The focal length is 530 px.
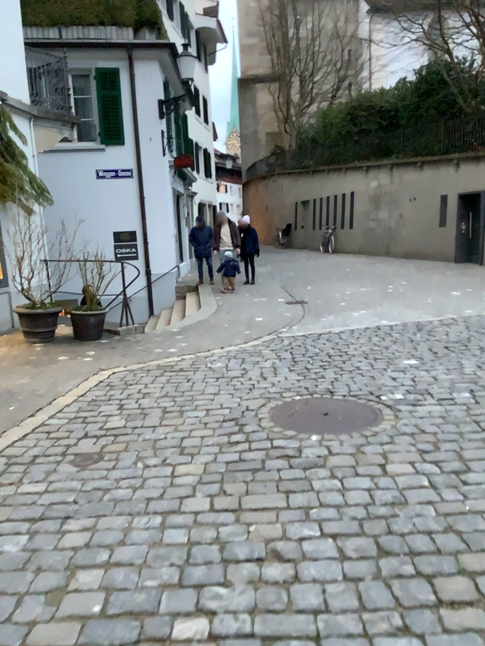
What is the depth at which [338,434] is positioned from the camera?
3.26 m

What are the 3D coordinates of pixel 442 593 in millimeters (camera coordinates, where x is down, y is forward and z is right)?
(955, 1836, 691)

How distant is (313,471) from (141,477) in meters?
0.90

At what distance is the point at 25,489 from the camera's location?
2.74 meters

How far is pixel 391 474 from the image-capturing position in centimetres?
269

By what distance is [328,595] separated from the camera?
1.85 metres

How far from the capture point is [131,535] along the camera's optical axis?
7.47 feet

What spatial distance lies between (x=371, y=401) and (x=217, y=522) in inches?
73.2

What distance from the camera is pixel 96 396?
4.34 metres

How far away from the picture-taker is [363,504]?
95.3 inches

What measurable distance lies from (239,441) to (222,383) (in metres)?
1.33

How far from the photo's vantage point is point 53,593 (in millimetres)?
1937

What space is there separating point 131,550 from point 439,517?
4.27ft

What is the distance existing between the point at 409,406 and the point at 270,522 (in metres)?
1.74

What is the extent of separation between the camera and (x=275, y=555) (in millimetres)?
2088

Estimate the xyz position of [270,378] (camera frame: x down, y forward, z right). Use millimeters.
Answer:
(541, 4602, 249)

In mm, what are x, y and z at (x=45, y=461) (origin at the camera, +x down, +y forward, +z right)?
(843, 3076, -1131)
